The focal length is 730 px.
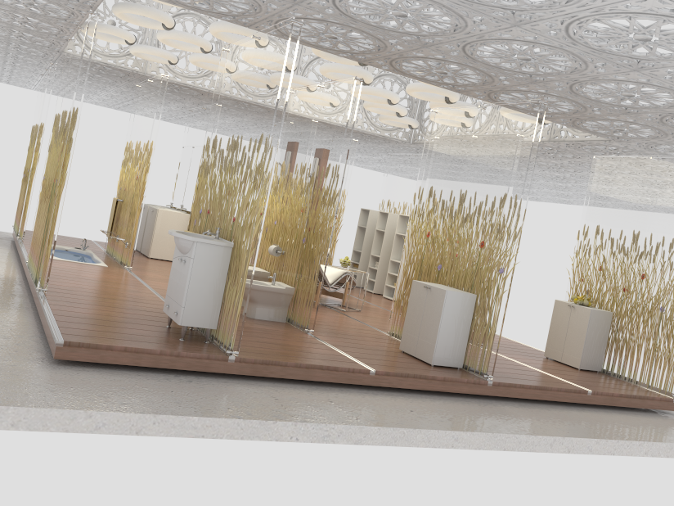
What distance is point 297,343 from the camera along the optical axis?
21.8 feet

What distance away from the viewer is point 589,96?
22.6ft

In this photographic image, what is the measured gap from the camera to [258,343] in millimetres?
6268

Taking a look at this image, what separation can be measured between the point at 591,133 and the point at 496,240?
2.88 meters

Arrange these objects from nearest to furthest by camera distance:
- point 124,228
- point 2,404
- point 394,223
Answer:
point 2,404
point 124,228
point 394,223

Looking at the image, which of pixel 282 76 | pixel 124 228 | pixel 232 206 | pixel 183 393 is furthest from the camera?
pixel 124 228

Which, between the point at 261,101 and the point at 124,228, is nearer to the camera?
the point at 261,101

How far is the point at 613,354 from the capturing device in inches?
336

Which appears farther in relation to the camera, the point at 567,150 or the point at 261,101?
the point at 567,150

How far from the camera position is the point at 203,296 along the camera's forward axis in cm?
575

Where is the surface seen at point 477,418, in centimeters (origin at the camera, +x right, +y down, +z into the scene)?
(112, 132, 584)

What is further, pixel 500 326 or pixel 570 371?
pixel 570 371

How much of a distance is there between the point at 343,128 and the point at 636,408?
14.0ft

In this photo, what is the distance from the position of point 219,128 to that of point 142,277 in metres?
3.07

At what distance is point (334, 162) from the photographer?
728 cm

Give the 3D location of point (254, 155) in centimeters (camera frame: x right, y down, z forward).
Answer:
(-65, -77, 567)

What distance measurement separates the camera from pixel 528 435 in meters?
5.64

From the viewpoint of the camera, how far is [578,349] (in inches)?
336

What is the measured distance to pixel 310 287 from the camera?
7.32 m

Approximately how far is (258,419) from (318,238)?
2.96 meters

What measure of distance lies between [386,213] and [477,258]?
6.23 metres

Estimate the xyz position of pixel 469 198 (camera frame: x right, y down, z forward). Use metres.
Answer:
(1.33, -0.55, 7.29)

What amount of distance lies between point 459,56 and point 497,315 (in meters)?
2.35
